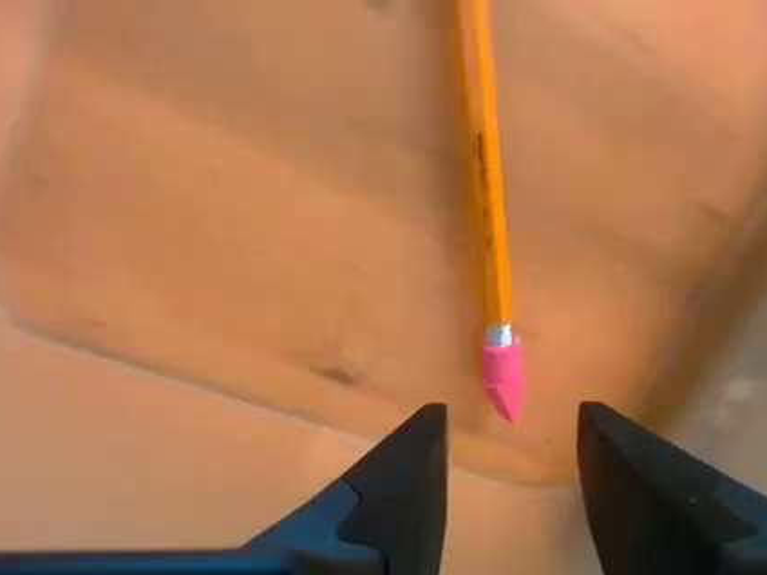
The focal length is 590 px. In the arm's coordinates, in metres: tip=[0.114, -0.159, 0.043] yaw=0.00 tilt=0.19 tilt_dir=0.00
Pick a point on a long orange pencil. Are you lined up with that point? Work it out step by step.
Long orange pencil: at (503, 378)
Going straight down, the gripper lands at: (464, 319)
Gap right in the image ≈ 0.011 m
Gap up in the image ≈ -0.017 m
Image right, in the arm's axes = (cos(yaw), sin(yaw)) = (cos(0.00), sin(0.00)) = (1.000, 0.000)
Image up, in the arm's axes = (-sin(yaw), cos(yaw)) = (0.000, 1.000)
Move = gap right · image right + gap up · image up = 0.011 · (1.000, 0.000) + (-0.017) · (0.000, 1.000) = (0.011, -0.017) m
Goal = tip + move = (0.114, -0.159) + (0.011, -0.017) = (0.125, -0.176) m
Distance to move = √(0.011² + (-0.017)²) = 0.02025 m
Lined up (within 0.02 m)? 0.02025 ≥ 0.02, so no
